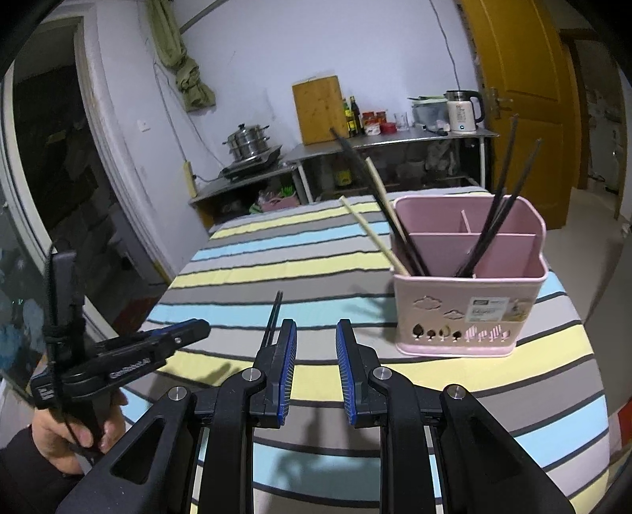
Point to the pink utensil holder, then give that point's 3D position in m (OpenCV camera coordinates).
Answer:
(470, 285), at (0.121, 0.021, 0.162)

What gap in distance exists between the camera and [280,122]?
149.8cm

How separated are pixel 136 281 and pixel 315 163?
2300 mm

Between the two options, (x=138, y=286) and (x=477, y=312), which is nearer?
(x=477, y=312)

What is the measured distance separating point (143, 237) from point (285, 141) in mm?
1139

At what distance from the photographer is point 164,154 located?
1.163 meters

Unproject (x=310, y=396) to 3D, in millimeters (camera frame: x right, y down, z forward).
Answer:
(-6, 148, 230)

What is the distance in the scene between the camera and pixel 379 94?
128.6 centimetres

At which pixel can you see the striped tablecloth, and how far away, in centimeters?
[300, 253], 46.5 centimeters

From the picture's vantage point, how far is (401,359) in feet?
0.776

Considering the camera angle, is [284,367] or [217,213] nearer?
[284,367]

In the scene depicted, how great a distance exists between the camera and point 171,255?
1.284 metres

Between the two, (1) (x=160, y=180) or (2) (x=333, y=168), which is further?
(2) (x=333, y=168)

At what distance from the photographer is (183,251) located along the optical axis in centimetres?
136.4

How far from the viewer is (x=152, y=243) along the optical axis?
121.5 centimetres

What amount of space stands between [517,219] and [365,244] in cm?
27.2

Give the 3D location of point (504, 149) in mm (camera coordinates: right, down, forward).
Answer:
(1099, -640, 1000)

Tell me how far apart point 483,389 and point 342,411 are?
0.146 metres

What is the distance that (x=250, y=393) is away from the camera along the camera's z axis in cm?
6.9
